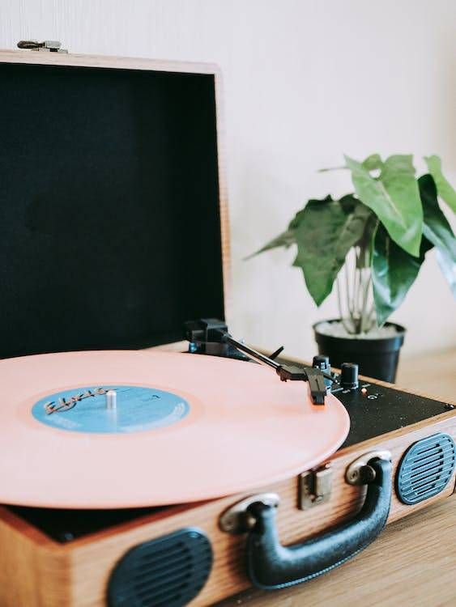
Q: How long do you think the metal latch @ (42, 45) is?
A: Roughly 40 millimeters at its longest.
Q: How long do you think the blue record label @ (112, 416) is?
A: Somewhere around 107 millimeters.
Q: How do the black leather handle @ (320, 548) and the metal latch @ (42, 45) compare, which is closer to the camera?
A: The black leather handle, I think.
